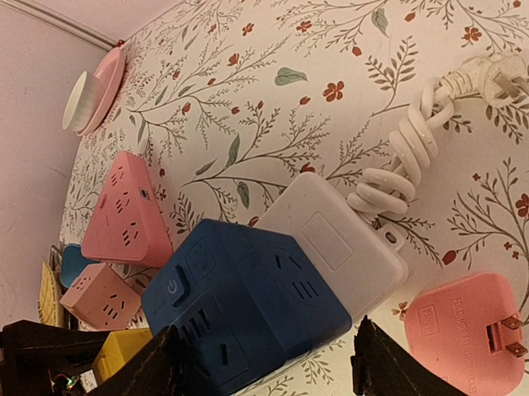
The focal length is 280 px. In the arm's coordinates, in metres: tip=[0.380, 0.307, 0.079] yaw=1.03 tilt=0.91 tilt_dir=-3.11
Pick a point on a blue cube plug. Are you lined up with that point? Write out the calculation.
Blue cube plug: at (243, 294)
Where the gripper would land, going straight down: (269, 340)
Offset right in the picture ≈ 0.003 m
Offset up in the picture ≈ 0.018 m
Picture right, in the arm's axes = (cos(yaw), sin(yaw)) = (cos(1.03), sin(1.03)) = (0.515, 0.857)
Picture up, in the arm's axes = (-sin(yaw), cos(yaw)) = (-0.857, 0.515)
Move = offset right × picture right + offset up × picture up = 0.003 × (0.515, 0.857) + 0.018 × (-0.857, 0.515) = (-0.014, 0.012) m
New position = tip + move = (0.380, 0.307) + (-0.014, 0.012) = (0.366, 0.319) m
Length of the move = √((-0.014)² + 0.012²) = 0.018 m
Lined up (within 0.02 m)? 0.018 < 0.02, so yes
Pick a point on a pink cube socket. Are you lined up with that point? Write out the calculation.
Pink cube socket: at (100, 299)
Where the gripper would land, going straight down: (269, 340)
Offset right in the picture ≈ -0.212 m
Offset up in the picture ≈ -0.004 m
Picture right, in the arm's axes = (cos(yaw), sin(yaw)) = (cos(1.03), sin(1.03)) = (0.515, 0.857)
Picture up, in the arm's axes = (-sin(yaw), cos(yaw)) = (-0.857, 0.515)
Move = offset right × picture right + offset up × picture up = -0.212 × (0.515, 0.857) + (-0.004) × (-0.857, 0.515) = (-0.106, -0.184) m
New position = tip + move = (0.380, 0.307) + (-0.106, -0.184) = (0.274, 0.123) m
Length of the move = √((-0.106)² + (-0.184)²) = 0.212 m
Lined up (within 0.02 m)? 0.212 ≥ 0.02, so no
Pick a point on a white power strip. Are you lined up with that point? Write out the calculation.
White power strip: at (357, 263)
Where the gripper would land, going straight down: (269, 340)
Offset right in the picture ≈ 0.027 m
Offset up in the picture ≈ 0.027 m
Picture right, in the arm's axes = (cos(yaw), sin(yaw)) = (cos(1.03), sin(1.03)) = (0.515, 0.857)
Picture up, in the arm's axes = (-sin(yaw), cos(yaw)) = (-0.857, 0.515)
Move = offset right × picture right + offset up × picture up = 0.027 × (0.515, 0.857) + 0.027 × (-0.857, 0.515) = (-0.009, 0.037) m
New position = tip + move = (0.380, 0.307) + (-0.009, 0.037) = (0.371, 0.344) m
Length of the move = √((-0.009)² + 0.037²) = 0.038 m
Lined up (within 0.02 m)? 0.038 ≥ 0.02, so no
